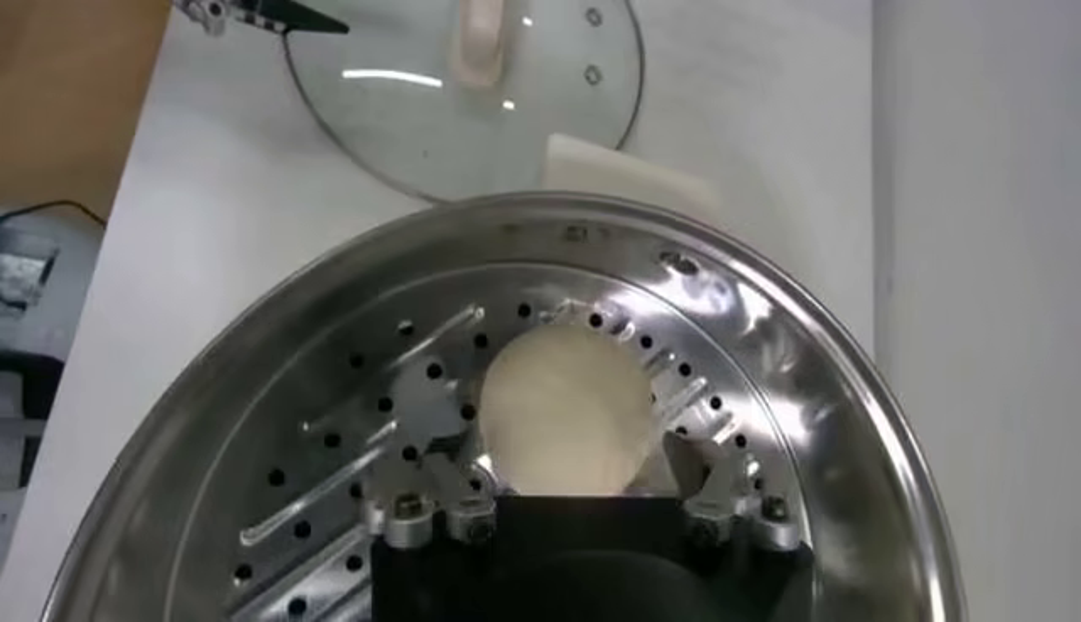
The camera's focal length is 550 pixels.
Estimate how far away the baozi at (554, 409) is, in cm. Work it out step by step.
Actual size: about 7.3 cm
Edges: (477, 409), (654, 409)
Size in the image = 654 - 477 = 177 px
Depth = focal length * actual size / size in the image = 550 * 7.3 / 177 = 22.7 cm
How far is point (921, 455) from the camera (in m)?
0.215
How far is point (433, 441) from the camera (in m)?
0.236
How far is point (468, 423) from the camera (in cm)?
24.1
